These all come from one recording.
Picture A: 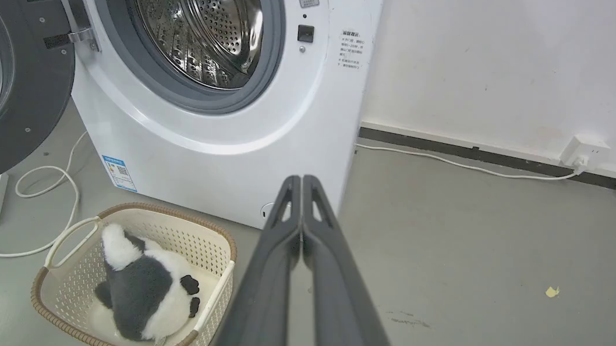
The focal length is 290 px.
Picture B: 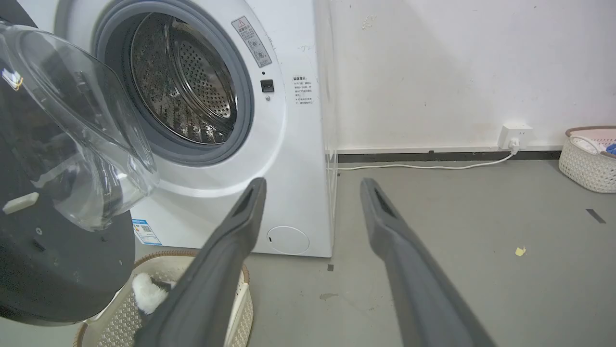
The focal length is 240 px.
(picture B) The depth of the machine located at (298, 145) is 45 cm.
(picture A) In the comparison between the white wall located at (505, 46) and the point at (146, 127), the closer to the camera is the point at (146, 127).
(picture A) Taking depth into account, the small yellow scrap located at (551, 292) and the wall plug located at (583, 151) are 48 cm apart.
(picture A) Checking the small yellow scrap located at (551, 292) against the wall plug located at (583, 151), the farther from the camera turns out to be the wall plug.
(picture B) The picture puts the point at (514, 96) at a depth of 83 cm.
